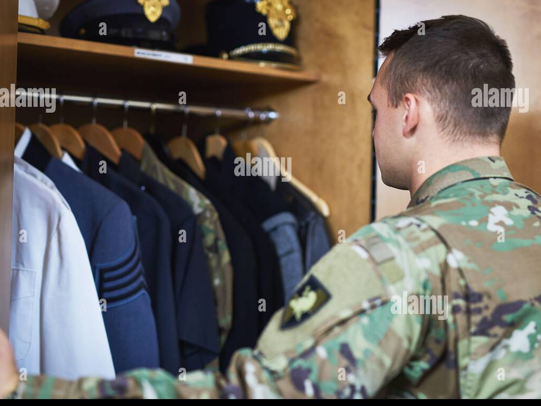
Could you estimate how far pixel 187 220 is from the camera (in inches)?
64.4

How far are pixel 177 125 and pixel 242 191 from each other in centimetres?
49

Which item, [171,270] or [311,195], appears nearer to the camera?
[171,270]

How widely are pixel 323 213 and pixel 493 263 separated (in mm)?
1053

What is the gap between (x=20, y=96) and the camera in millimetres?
1602

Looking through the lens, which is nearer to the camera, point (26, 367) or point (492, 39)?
point (492, 39)

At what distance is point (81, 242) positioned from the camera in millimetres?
1371

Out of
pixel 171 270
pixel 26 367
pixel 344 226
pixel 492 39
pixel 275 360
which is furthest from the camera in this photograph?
pixel 344 226

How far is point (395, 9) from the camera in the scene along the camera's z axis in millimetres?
1769

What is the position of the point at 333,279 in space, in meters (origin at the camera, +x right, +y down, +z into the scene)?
(0.07, 0.09, 0.84)

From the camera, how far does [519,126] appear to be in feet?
5.69

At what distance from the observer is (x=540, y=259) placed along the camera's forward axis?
36.8 inches

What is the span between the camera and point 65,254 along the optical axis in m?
1.36

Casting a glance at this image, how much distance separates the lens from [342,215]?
192 centimetres

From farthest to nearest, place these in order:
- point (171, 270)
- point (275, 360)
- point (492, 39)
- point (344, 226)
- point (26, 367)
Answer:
point (344, 226)
point (171, 270)
point (26, 367)
point (492, 39)
point (275, 360)

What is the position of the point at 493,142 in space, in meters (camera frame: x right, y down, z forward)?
(0.34, -0.09, 1.07)

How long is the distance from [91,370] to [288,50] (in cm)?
102

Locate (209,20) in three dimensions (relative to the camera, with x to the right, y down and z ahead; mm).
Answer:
(-175, -523, 2020)

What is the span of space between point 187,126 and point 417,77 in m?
1.34

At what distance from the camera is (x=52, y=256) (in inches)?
53.6

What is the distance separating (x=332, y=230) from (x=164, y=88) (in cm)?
67

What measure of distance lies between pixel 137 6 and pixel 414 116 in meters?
0.95

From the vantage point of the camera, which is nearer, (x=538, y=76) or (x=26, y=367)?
(x=26, y=367)
